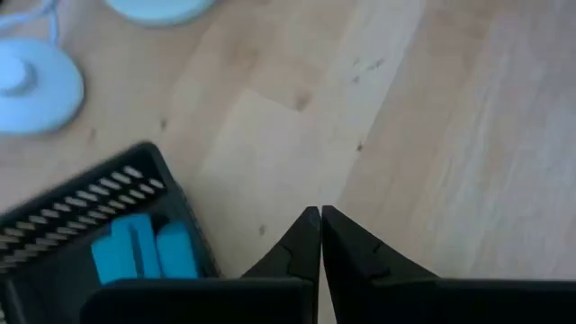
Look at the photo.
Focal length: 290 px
* **distance from camera to the basket at pixel 82,202:** 15.2 cm.
* **lens-to-point 47,116 distance:** 18.9 cm.
* **estimated depth of point 194,229:** 15.7 cm.
* **distance from camera to point 203,258:** 15.8 cm.
* **direct distance the basket at pixel 82,202–point 203,258:** 7.0 cm.
* **lens-to-point 435,256 distance:** 17.3 cm.
* **distance between point 435,256 and point 238,133:** 14.4 cm.
* **camera depth of point 557,58:** 19.7 cm.
